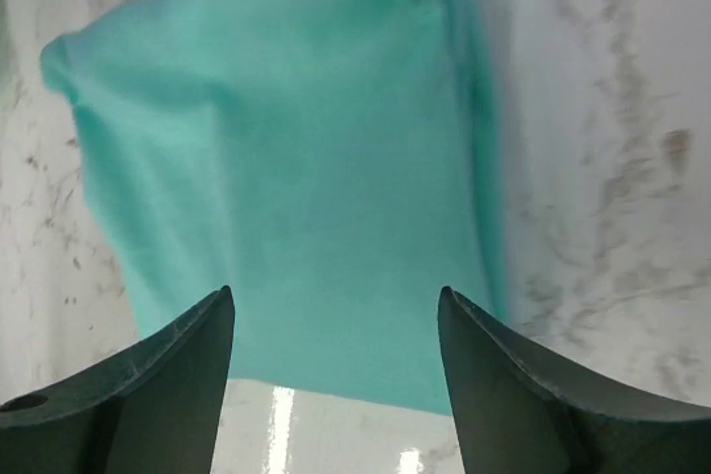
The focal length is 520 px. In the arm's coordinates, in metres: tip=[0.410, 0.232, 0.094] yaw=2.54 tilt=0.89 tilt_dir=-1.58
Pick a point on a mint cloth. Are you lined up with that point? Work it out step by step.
Mint cloth: at (284, 119)
Where the gripper would land if lowered vertically: (427, 263)
Offset right in the image ≈ -0.057 m
Offset up in the image ≈ 0.055 m
Image right, in the arm's axes = (cos(yaw), sin(yaw)) = (cos(2.54), sin(2.54)) = (-0.824, 0.566)
Image up, in the arm's axes = (-sin(yaw), cos(yaw)) = (-0.566, -0.824)
Move = offset right * image right + offset up * image up = -0.057 * (-0.824, 0.566) + 0.055 * (-0.566, -0.824) = (0.016, -0.078) m
Goal = tip + move = (0.410, 0.232) + (0.016, -0.078) = (0.426, 0.154) m
Length of the move = sqrt(0.016^2 + (-0.078)^2) = 0.080 m
Lined up (within 0.02 m)? 0.080 >= 0.02, so no
